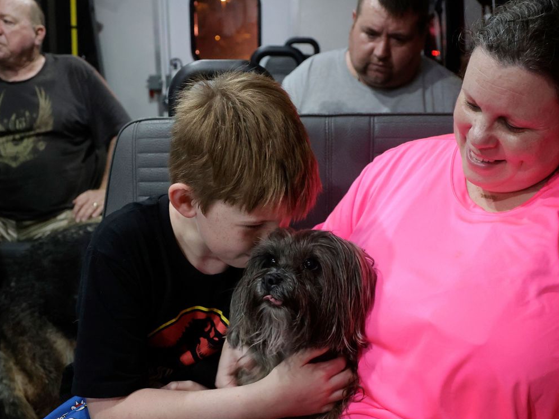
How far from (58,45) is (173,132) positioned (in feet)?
18.2

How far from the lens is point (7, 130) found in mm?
3195

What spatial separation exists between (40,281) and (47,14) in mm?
4502

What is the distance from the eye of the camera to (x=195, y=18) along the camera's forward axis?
7186 millimetres

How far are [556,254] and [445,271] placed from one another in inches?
7.6

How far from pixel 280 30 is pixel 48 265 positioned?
542cm

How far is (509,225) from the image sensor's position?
111 cm

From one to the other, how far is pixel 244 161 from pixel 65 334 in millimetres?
1377

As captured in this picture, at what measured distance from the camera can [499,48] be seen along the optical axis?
1045 millimetres

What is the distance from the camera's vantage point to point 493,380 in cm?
102

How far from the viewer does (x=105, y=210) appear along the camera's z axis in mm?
1883

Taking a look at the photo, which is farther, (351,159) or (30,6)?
(30,6)

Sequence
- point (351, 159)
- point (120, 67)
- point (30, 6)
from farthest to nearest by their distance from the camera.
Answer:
point (120, 67) > point (30, 6) > point (351, 159)

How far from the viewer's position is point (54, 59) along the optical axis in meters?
3.36

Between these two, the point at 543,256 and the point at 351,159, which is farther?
the point at 351,159

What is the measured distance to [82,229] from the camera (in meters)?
2.44

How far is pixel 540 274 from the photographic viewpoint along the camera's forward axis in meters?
1.04

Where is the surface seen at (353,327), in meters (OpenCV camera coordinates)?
(0.16, 0.25, 1.27)

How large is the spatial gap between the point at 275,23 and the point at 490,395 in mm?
6564

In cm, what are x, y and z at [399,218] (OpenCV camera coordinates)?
(25, 2, 128)

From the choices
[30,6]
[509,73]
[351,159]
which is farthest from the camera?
[30,6]

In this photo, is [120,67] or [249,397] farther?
[120,67]

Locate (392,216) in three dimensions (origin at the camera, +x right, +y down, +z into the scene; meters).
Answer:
(0.24, 0.02, 1.30)
